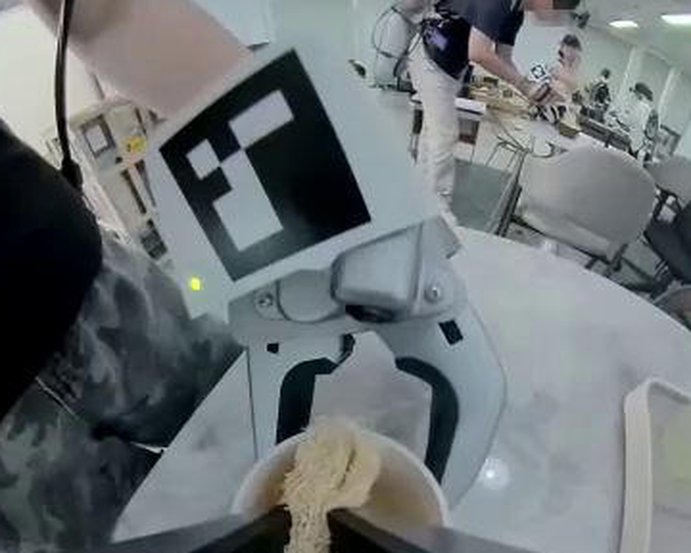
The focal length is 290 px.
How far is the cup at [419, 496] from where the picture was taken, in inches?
Roughly 3.6 inches
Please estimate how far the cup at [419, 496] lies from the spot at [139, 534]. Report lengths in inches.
Roughly 7.9 inches
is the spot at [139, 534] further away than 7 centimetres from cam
Yes
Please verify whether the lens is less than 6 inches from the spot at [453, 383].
Yes
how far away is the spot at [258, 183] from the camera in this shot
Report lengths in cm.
Roughly 8.5 centimetres
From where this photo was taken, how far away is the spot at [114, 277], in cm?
Roughly 18.3 centimetres
